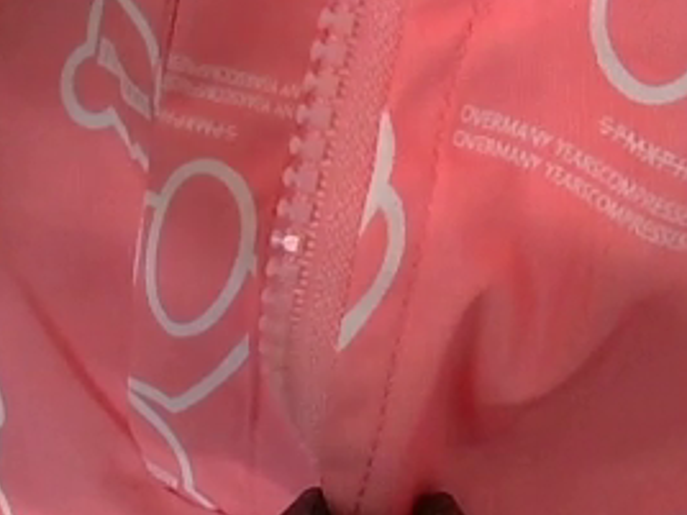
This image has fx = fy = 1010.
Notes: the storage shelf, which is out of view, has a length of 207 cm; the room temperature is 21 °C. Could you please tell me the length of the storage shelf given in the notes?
207 cm
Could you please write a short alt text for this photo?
Close-up of pinkish-red fabric with a matching zipper and pale printed lettering and outlines.
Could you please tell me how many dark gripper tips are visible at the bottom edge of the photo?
Two
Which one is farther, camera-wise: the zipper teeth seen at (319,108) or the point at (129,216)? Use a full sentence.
Ranking the zipper teeth seen at (319,108) and the point at (129,216) by depth, the farther comes out as the point at (129,216).
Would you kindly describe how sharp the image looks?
The image is rather soft and slightly blurry, with fine details not crisply resolved.
